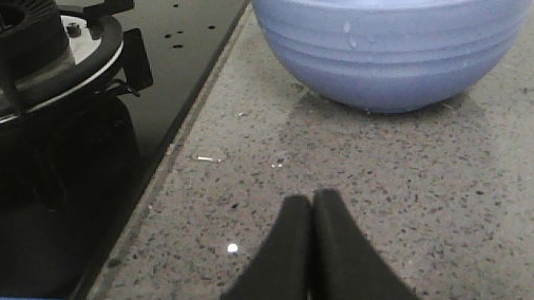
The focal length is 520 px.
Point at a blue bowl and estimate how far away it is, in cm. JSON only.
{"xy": [395, 18], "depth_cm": 20.2}
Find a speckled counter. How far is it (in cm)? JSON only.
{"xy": [500, 198], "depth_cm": 21.2}
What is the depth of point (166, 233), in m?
0.205
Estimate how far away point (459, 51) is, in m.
0.216
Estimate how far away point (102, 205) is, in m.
0.214
